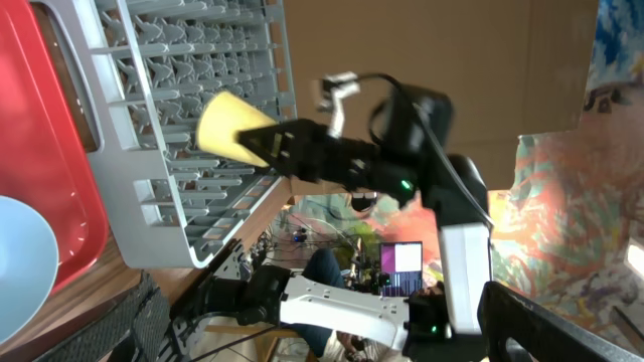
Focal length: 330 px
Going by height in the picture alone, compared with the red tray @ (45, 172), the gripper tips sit lower.
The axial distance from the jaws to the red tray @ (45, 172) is 220 millimetres.
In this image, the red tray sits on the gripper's left.
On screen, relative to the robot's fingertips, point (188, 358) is lower.
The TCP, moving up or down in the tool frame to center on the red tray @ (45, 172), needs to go 60 millimetres down.
